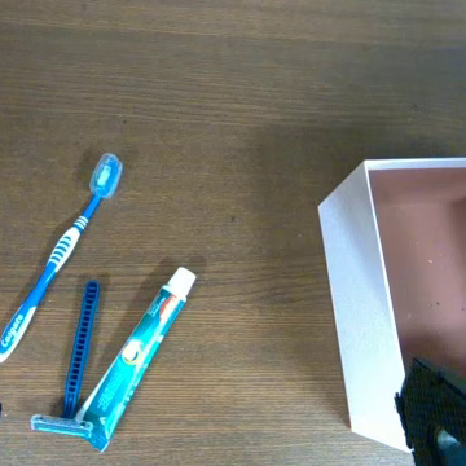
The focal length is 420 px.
Measure how far the toothpaste tube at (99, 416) is from the gripper's fingertips. Answer in centimetres. Just the number.
24.3

Please say if the toothbrush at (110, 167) is on the left or right of the tool.
left

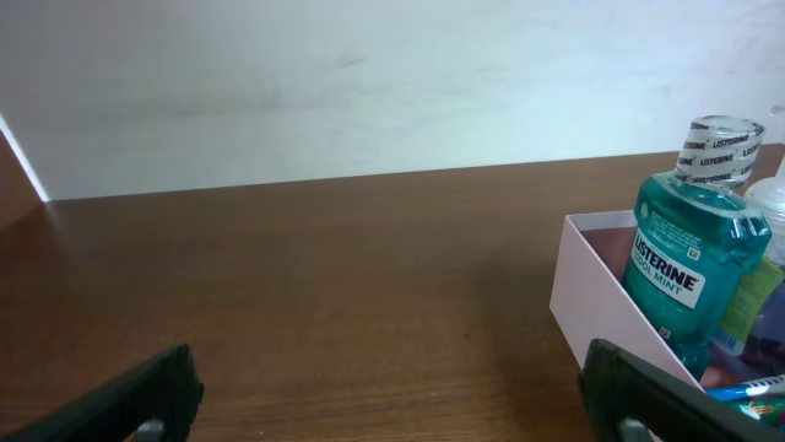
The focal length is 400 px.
Measure how far the teal mouthwash bottle is from the gripper's fingertips. Answer in centimetres. Just the number.
21.1

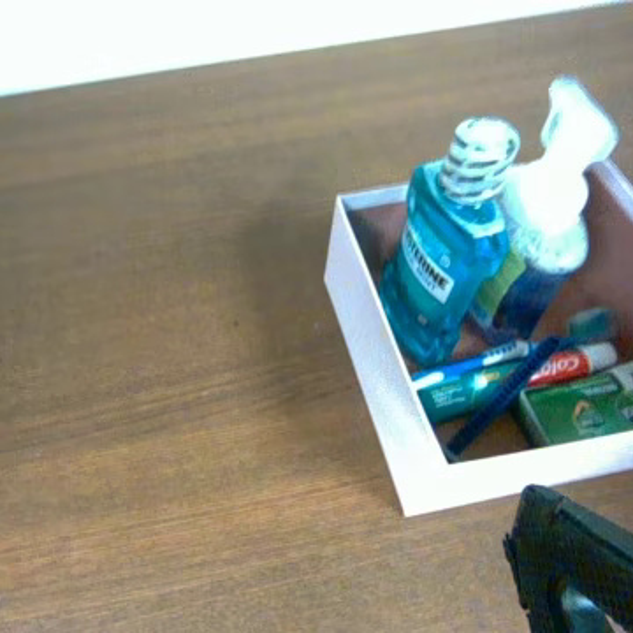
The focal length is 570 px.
Measure how far the toothpaste tube at (456, 396) is from the gripper's fingertips. Answer in centimetres. Just the number.
32.3

